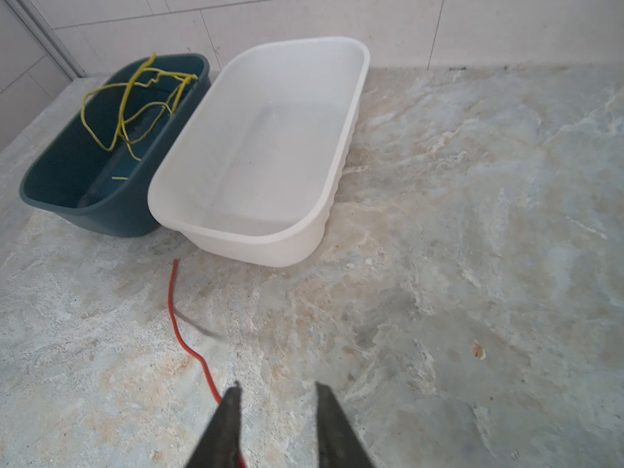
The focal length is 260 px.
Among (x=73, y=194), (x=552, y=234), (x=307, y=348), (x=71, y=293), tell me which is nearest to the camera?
(x=307, y=348)

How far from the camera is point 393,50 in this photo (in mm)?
382

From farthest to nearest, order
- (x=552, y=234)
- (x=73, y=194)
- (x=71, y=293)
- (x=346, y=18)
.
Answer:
1. (x=346, y=18)
2. (x=73, y=194)
3. (x=71, y=293)
4. (x=552, y=234)

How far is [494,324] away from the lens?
198 mm

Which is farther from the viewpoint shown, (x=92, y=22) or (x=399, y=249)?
(x=92, y=22)

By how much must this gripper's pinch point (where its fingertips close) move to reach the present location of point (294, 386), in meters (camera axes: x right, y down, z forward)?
(0.000, 0.049, 0.098)

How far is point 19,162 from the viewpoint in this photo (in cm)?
40.2

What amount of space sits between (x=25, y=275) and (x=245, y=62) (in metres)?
0.358

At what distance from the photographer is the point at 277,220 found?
0.265m

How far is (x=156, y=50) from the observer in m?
0.478

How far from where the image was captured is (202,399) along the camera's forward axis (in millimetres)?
188

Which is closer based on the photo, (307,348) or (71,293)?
(307,348)

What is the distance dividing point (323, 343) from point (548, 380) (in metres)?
0.140

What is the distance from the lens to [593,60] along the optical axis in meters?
0.341

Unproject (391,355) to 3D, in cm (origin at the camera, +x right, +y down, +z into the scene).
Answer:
(5.6, 8.2, 19.3)

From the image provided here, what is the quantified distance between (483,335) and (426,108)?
0.759 feet

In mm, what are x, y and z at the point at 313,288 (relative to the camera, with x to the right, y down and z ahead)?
(0, 45, 225)

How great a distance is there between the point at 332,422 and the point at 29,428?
29.7 cm

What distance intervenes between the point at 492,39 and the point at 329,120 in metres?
0.204

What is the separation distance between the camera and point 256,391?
0.618 feet

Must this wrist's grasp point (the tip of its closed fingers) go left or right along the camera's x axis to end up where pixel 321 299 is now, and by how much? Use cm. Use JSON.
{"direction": "right", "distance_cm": 2.0}

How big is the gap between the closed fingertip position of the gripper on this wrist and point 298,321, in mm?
123

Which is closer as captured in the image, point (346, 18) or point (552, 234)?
point (552, 234)

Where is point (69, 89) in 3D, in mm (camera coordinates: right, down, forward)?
(-512, -286, 511)

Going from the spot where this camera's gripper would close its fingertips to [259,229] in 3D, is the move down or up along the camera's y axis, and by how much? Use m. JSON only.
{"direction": "up", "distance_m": 0.060}

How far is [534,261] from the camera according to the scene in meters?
0.218

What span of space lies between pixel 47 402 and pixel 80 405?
0.038 metres
